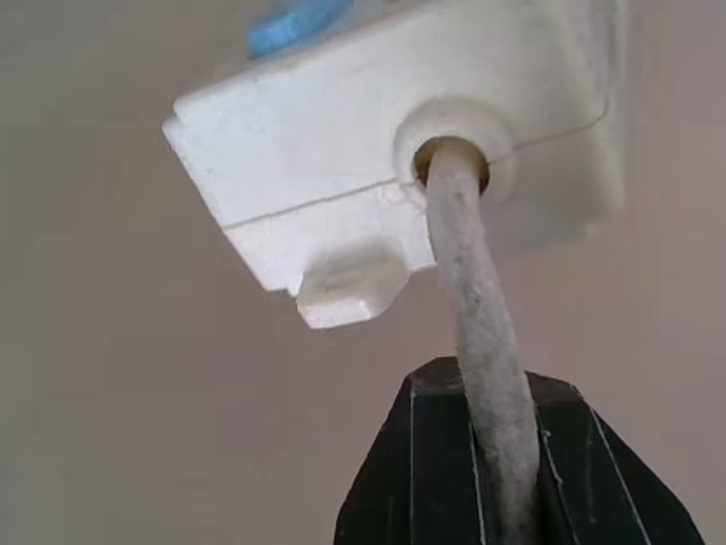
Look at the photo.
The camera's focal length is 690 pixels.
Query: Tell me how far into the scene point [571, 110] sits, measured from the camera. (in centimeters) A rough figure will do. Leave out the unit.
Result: 10
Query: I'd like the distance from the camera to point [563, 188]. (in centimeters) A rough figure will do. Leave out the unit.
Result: 11
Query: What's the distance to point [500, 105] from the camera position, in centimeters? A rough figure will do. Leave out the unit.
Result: 11
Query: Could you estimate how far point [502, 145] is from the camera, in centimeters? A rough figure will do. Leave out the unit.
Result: 11
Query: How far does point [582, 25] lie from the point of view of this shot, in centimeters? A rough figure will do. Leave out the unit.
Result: 11
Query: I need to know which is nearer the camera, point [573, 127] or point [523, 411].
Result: point [523, 411]
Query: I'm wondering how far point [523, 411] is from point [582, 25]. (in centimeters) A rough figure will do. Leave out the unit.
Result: 7
